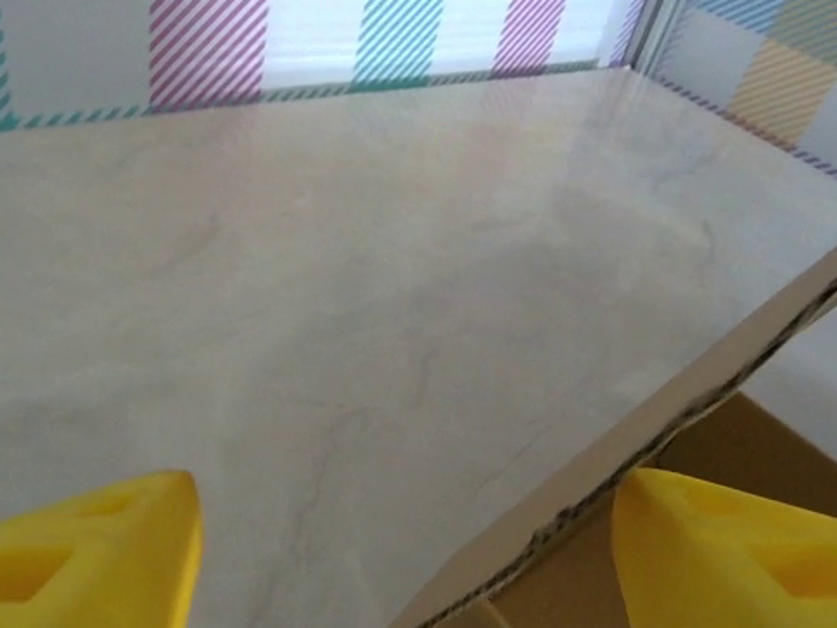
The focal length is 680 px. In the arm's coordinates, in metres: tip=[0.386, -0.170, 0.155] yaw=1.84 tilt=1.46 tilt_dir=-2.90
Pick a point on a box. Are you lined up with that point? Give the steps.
Box: pixel (526, 595)
Spot straight below the gripper: below the picture
Offset right in the picture ≈ 0.073 m
Offset up in the picture ≈ 0.073 m
Picture right, in the arm's axes = (cos(yaw), sin(yaw)) = (cos(1.84), sin(1.84)) = (-0.266, 0.964)
Picture up, in the arm's axes = (-sin(yaw), cos(yaw)) = (-0.964, -0.266)
Move = offset right * picture right + offset up * picture up = 0.073 * (-0.266, 0.964) + 0.073 * (-0.964, -0.266) = (-0.090, 0.051) m
New position = tip + move = (0.386, -0.170) + (-0.090, 0.051) = (0.296, -0.119) m
Length of the move = sqrt((-0.090)^2 + 0.051^2) = 0.103 m
Lined up (within 0.02 m)? 0.103 >= 0.02, so no
